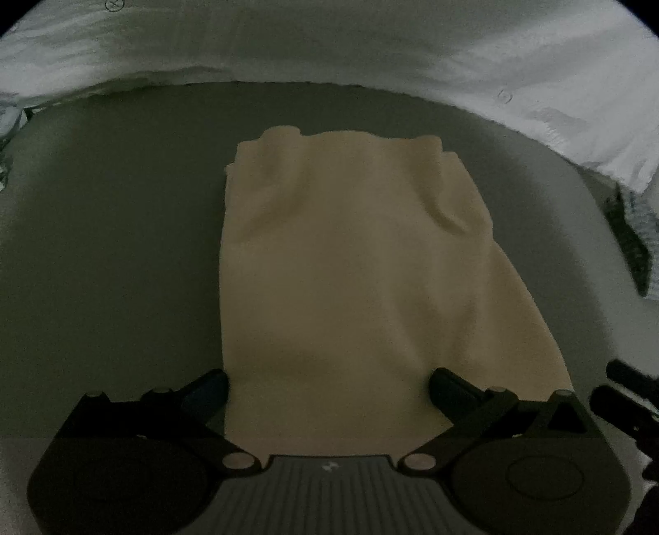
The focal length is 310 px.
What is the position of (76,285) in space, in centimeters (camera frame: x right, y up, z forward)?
(-14.5, 0.6, 13.6)

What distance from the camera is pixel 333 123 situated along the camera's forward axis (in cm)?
23.9

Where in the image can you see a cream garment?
[350, 268]

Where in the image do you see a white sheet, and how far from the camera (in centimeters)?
(371,45), 31.9 centimeters

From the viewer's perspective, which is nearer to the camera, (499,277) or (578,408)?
(578,408)

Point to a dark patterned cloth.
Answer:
(634, 243)

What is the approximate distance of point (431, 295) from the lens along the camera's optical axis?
155mm

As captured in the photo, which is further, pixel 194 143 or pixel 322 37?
pixel 322 37

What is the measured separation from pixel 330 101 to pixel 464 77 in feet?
0.951

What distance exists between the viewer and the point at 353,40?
310mm

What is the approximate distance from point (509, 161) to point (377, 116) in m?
0.165

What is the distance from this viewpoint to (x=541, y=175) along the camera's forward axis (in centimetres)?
29.7

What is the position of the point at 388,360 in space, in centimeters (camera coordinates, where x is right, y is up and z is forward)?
(2.8, -3.0, 13.5)

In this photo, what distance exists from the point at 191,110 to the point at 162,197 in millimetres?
110

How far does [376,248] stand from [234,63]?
0.298 m

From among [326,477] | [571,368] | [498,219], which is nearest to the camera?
[326,477]

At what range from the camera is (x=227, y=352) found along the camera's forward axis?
5.01 inches

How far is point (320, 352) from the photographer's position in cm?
13.2

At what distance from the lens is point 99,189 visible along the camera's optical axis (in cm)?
16.6

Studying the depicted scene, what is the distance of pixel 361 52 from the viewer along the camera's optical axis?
328mm
